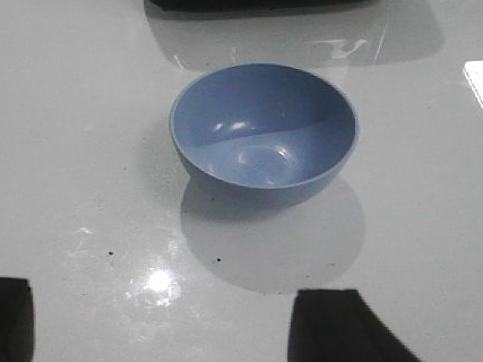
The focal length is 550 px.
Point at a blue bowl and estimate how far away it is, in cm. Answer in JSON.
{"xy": [265, 132], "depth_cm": 46.1}
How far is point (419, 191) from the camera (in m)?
0.42
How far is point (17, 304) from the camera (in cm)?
10.2
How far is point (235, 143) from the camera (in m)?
0.46
